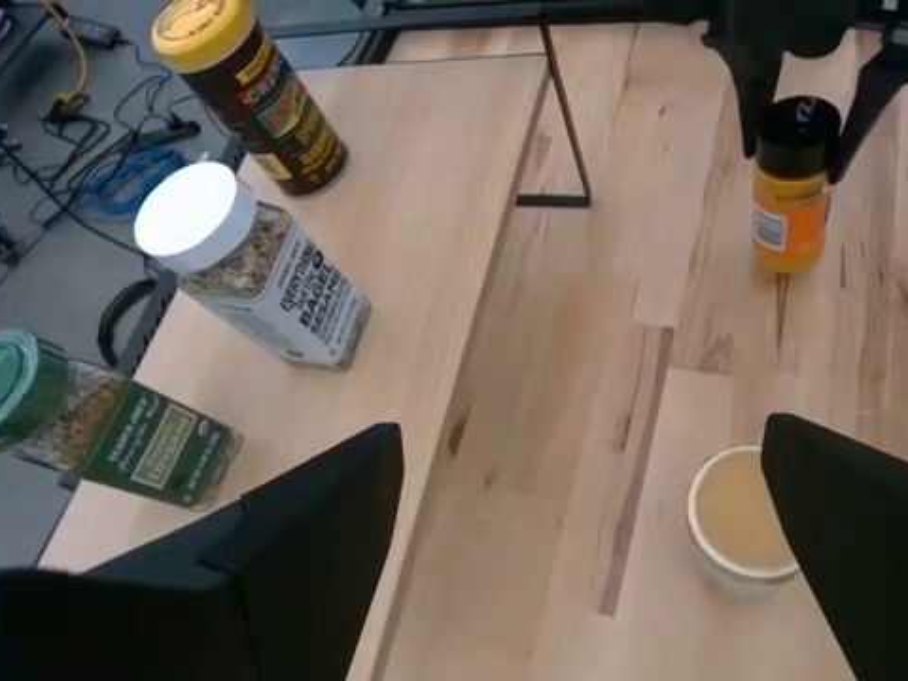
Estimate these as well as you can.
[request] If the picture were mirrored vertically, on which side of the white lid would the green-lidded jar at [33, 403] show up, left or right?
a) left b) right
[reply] a) left
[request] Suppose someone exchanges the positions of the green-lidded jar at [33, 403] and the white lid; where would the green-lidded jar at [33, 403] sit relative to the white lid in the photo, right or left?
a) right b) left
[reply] a) right
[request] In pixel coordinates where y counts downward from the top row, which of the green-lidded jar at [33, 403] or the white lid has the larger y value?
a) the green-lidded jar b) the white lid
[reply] a) the green-lidded jar
